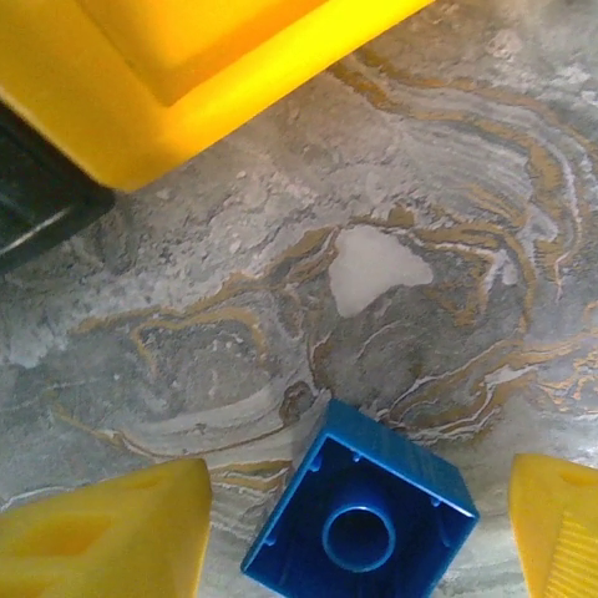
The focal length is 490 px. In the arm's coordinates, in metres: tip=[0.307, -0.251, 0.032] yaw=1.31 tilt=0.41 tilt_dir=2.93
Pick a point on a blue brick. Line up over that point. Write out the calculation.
Blue brick: pixel (359, 527)
Spot straight below the gripper: (356, 483)
Gap right in the image: about 0.000 m
Gap up in the image: about -0.008 m
Image right, in the arm's axes = (cos(yaw), sin(yaw)) = (cos(1.31), sin(1.31)) = (0.258, 0.966)
Image up, in the arm's axes = (-sin(yaw), cos(yaw)) = (-0.966, 0.258)
Move = gap right * image right + gap up * image up = 0.000 * (0.258, 0.966) + (-0.008) * (-0.966, 0.258) = (0.008, -0.002) m
Target = tip + move = (0.307, -0.251) + (0.008, -0.002) = (0.315, -0.253) m
Distance to move = sqrt(0.008^2 + (-0.002)^2) = 0.008 m
Already lined up (within 0.02 m)? 0.008 < 0.02, so yes
